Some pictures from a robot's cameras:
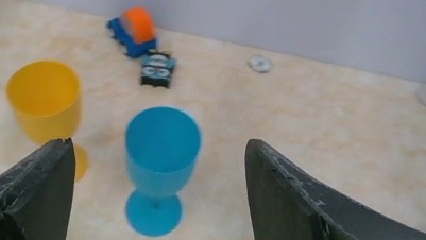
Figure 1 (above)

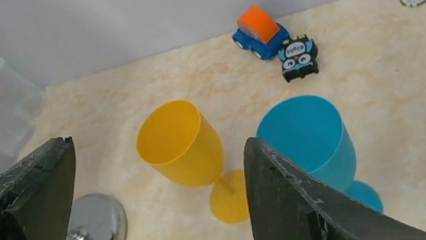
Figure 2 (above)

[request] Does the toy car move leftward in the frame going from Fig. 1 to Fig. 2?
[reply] no
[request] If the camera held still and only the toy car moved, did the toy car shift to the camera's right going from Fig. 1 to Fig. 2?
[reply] yes
